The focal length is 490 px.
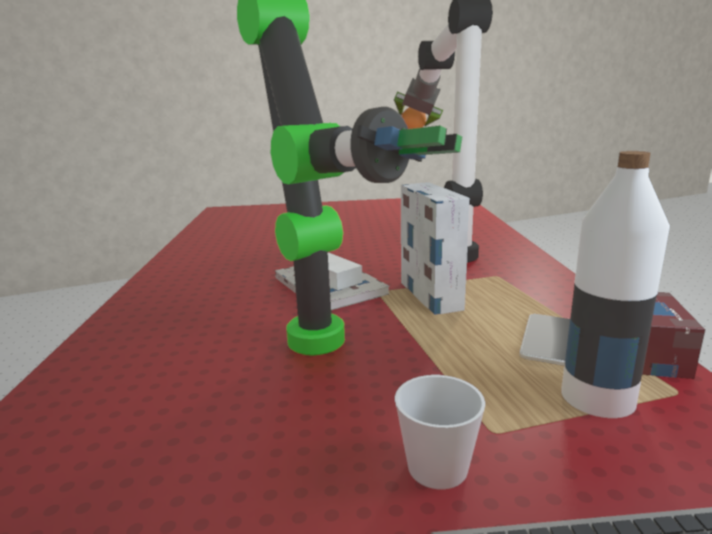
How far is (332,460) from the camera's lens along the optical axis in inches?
21.49

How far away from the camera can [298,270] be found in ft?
2.434

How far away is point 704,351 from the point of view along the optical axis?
203.6 centimetres

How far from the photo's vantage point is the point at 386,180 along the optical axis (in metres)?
0.538

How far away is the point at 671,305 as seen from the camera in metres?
0.712

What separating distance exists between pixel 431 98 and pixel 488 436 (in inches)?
38.12

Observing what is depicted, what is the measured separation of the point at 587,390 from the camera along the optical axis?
0.598 metres

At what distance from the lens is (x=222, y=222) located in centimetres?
161.0

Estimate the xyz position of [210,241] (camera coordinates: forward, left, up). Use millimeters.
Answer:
(1395, 413, 72)

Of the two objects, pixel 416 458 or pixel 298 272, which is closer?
pixel 416 458

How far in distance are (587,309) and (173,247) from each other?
1.098 m

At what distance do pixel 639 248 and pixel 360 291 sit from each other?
528 mm

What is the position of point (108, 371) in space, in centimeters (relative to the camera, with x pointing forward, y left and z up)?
(74.3, 37.5, -15.8)

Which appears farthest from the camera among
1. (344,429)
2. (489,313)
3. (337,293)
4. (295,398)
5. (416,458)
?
(337,293)

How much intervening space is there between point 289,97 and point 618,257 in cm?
43.3

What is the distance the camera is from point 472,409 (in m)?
0.519

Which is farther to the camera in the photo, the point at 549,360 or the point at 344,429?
the point at 549,360
